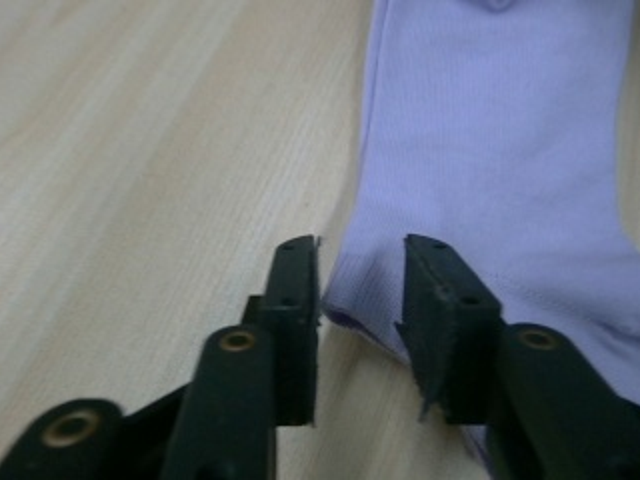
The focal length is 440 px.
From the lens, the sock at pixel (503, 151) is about 13.0 cm away.
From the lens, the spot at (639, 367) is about 9.8 cm away.
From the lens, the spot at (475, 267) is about 11.5 cm away.
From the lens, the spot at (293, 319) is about 7.1 cm away.
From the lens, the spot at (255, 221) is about 14.3 cm away.
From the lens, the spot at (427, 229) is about 12.0 cm away.
